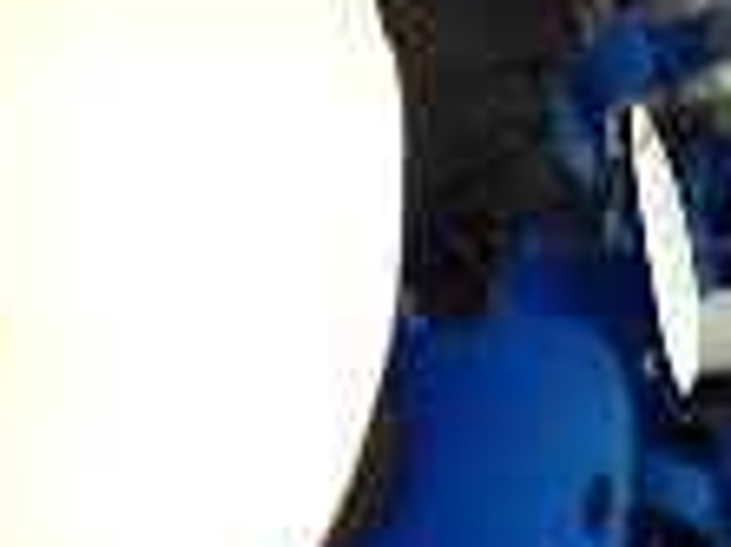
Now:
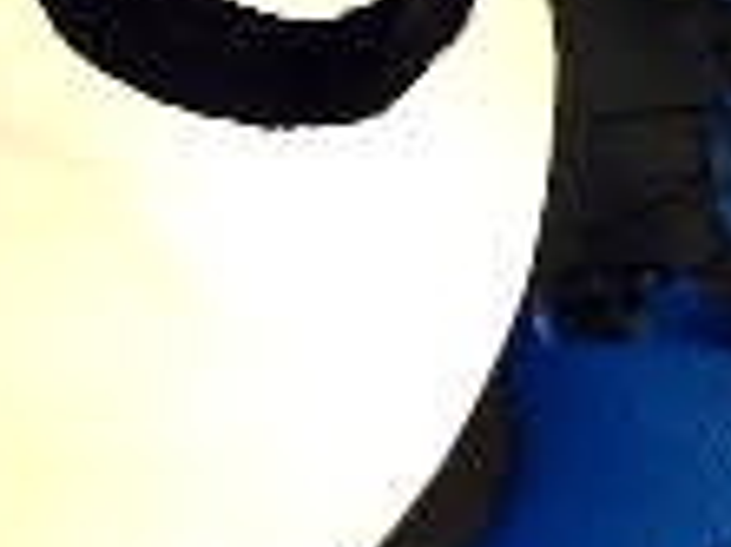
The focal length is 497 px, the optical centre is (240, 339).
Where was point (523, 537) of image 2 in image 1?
[426, 504]
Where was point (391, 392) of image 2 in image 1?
[301, 448]
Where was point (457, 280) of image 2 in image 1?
[339, 339]
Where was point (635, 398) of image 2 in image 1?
[502, 370]
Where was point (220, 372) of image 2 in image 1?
[169, 479]
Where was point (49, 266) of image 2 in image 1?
[15, 437]
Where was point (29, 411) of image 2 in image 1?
out of view
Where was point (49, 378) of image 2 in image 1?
[39, 527]
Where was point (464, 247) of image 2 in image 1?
[340, 309]
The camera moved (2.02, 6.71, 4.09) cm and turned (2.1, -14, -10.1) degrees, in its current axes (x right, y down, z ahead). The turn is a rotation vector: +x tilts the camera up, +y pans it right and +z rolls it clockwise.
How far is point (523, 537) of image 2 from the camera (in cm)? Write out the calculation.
In image 1: (426, 504)
Lens distortion: too large to triangulate
Depth ≈ 48.8 cm
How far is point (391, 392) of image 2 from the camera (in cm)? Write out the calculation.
In image 1: (301, 448)
Lens distortion: small
Corrected for the turn = (301, 448) rotated by (-2.1, 14, 10.1) degrees = (407, 495)
Disparity in y = 495 − 392 = 103 px
Pixels from centre = 495 − 339 = 156 px
Depth = (focal length × move down − pixels from centre × move ahead) / disparity = (497 × 6.71 − 156 × 4.09) / 103 = (3334.87 − 638.04) / 103 = 2696.83 / 103 = 26.2 cm
